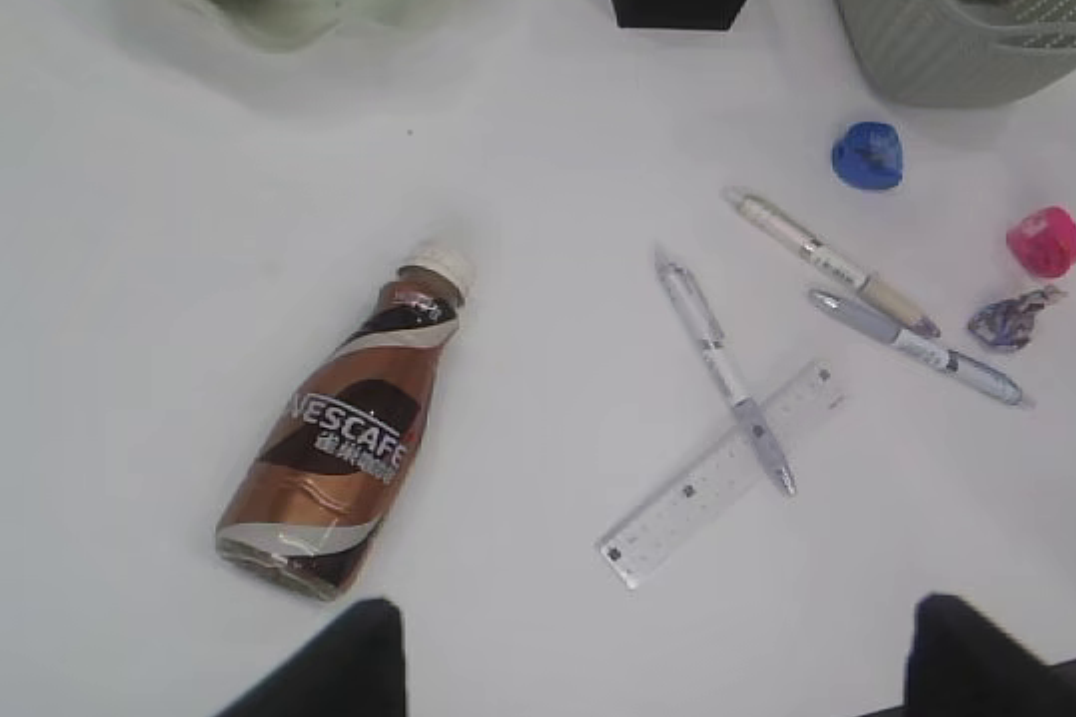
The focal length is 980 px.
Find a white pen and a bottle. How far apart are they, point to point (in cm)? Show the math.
White pen: pixel (681, 286), depth: about 52.0 cm
Bottle: pixel (304, 520), depth: about 38.2 cm
Offset across the image: about 18.6 cm
Depth offset = 52.0 - 38.2 = 13.8 cm
Distance = sqrt(offset across the image^2 + depth offset^2) = sqrt(18.6^2 + 13.8^2) = 23.2 cm
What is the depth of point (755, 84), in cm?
58.3
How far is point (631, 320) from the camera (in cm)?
51.4
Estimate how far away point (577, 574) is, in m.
0.467
